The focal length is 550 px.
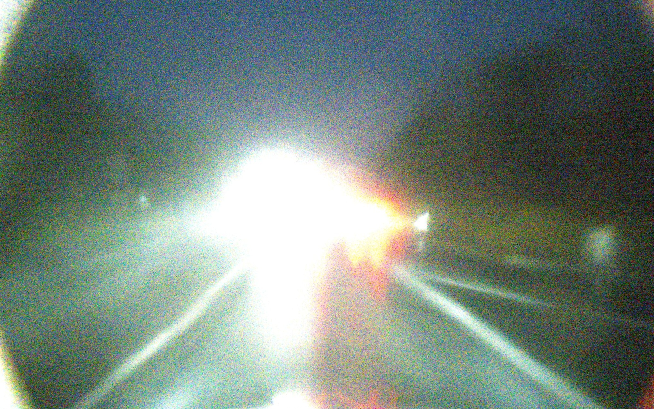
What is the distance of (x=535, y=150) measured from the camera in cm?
3225

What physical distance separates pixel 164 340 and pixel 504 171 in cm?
3069

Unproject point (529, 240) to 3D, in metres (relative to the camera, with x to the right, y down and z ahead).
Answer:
(8.79, 1.66, 24.50)

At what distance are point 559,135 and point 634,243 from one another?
677cm

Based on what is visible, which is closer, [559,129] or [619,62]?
[619,62]

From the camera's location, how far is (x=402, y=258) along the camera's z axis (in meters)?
14.4

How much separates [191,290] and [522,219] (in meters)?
22.1

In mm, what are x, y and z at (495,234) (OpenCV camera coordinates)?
(8167, 1592, 27592)

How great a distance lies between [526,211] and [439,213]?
5.96 meters

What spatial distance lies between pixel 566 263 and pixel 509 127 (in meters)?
21.2

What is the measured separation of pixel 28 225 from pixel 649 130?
72.4 feet

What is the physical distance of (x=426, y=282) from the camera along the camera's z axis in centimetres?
1038

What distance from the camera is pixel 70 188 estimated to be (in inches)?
1847

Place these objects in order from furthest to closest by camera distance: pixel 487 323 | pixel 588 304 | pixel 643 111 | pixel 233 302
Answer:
1. pixel 643 111
2. pixel 588 304
3. pixel 233 302
4. pixel 487 323

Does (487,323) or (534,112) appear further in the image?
(534,112)

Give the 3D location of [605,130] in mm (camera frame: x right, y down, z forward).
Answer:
(10306, -2532, 20768)

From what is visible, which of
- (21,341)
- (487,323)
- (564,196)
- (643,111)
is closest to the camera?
(21,341)

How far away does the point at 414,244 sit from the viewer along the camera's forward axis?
107ft

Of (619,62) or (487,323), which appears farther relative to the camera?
(619,62)

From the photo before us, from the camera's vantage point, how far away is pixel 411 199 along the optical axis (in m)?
32.8

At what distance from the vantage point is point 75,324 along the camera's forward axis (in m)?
6.44

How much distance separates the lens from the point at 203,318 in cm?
685

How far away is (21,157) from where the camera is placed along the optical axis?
153ft
